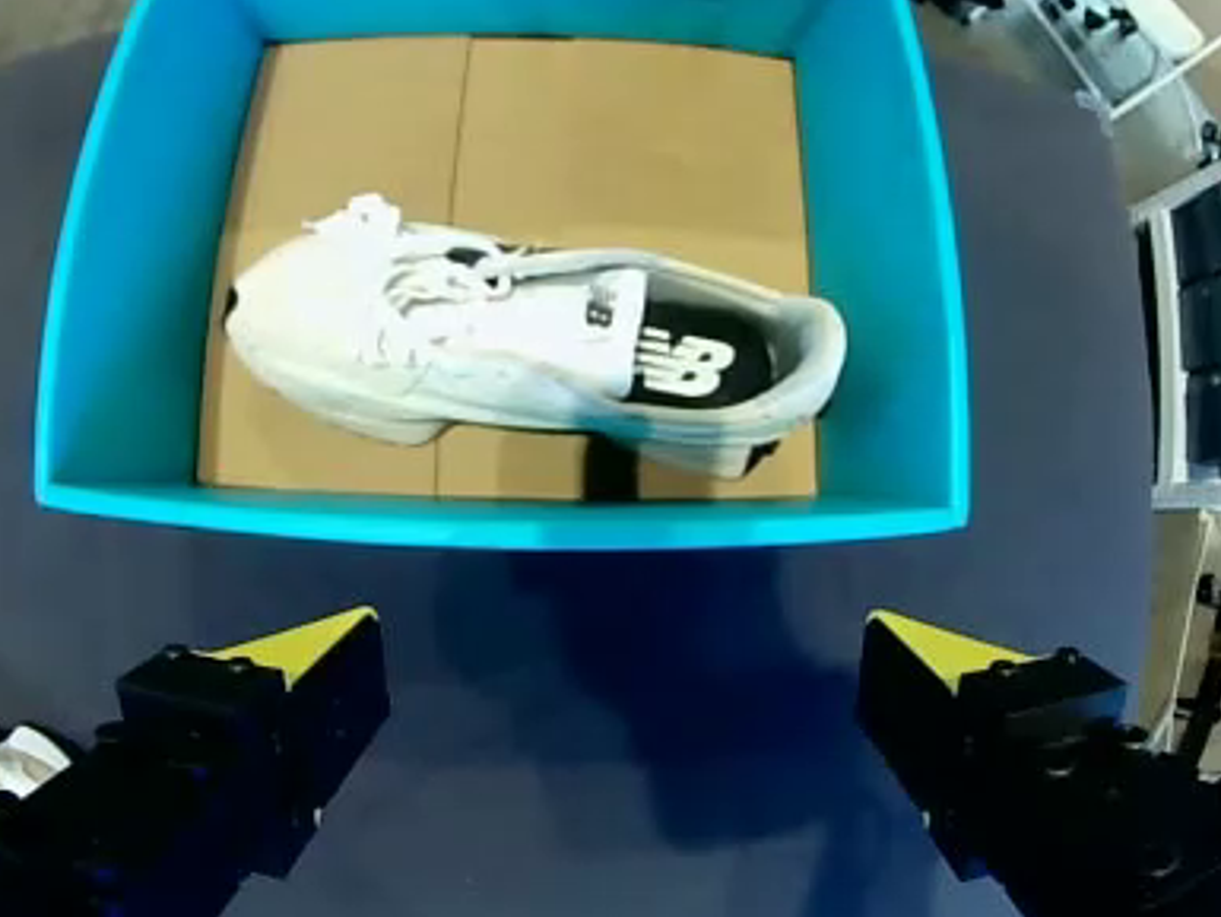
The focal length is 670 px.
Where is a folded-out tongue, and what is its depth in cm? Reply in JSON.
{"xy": [575, 328], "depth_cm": 25.7}
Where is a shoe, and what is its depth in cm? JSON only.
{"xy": [394, 328], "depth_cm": 26.5}
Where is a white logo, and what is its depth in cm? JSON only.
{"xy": [689, 363], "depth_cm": 32.2}
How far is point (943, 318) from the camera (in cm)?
24.8
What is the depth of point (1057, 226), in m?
0.427
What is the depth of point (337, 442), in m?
0.334
